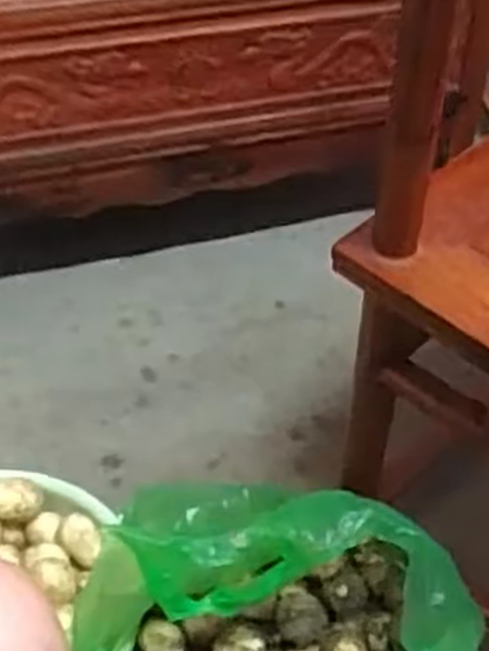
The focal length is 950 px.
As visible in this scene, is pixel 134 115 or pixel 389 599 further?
pixel 134 115

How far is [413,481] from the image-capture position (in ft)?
3.187

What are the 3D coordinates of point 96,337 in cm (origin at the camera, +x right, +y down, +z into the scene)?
(-17.0, 1.8, 115.0)

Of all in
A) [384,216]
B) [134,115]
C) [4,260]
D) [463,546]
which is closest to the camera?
[384,216]

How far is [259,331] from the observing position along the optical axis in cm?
117.3

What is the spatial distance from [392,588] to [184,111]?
21.85 inches

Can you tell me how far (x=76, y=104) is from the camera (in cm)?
104.4

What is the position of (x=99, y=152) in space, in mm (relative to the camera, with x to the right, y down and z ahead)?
(-149, -176, 1083)

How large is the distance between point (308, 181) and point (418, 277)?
582 millimetres

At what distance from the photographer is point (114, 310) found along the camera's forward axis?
1.172 meters

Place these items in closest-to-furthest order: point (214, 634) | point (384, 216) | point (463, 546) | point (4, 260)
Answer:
1. point (384, 216)
2. point (214, 634)
3. point (463, 546)
4. point (4, 260)

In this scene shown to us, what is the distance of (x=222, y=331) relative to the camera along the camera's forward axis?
3.833ft

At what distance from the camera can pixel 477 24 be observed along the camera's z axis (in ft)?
3.551

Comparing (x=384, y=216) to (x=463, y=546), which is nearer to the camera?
(x=384, y=216)

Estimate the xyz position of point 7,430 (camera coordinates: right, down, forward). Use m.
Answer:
(-0.255, 0.117, 1.062)

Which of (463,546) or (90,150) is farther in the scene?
(90,150)

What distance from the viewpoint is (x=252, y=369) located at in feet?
3.746

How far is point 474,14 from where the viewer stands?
3.516 feet

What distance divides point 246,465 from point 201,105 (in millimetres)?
384

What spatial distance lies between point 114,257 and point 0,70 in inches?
11.78

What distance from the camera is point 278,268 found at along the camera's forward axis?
1.237m

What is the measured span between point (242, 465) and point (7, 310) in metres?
0.351

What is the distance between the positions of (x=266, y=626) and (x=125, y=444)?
32.4 cm
